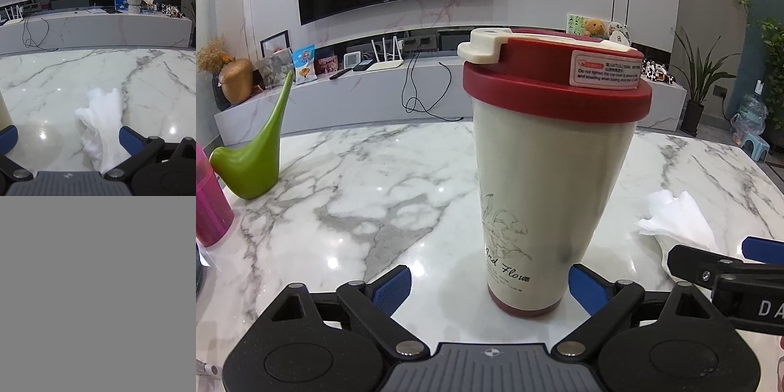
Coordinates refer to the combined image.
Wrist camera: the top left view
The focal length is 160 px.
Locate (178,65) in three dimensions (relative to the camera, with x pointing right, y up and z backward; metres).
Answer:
(0.224, 0.085, -0.394)

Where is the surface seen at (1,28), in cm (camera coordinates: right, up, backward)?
(-87.5, 64.5, -119.2)

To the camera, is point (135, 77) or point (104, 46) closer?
point (135, 77)

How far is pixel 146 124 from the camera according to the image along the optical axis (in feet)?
0.823

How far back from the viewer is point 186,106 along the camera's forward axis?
27.9cm

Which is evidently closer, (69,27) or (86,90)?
(86,90)

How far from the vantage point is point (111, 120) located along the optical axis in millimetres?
207

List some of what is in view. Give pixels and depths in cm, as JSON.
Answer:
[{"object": "low TV console", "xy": [93, 30], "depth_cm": 130.6}, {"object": "crumpled white tissue", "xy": [104, 115], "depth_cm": 21.4}]

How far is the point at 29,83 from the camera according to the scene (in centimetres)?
33.9

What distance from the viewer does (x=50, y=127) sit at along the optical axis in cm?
24.7

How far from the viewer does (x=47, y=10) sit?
1.368m

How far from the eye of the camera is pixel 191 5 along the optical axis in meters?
1.333

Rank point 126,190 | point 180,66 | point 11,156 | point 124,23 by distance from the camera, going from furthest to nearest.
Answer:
point 124,23
point 180,66
point 11,156
point 126,190

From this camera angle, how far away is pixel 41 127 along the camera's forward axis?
9.70 inches

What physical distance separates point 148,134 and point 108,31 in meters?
1.253

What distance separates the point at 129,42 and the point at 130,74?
1.151m

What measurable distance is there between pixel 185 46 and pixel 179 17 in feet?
0.964

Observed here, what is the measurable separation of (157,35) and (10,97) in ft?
4.577
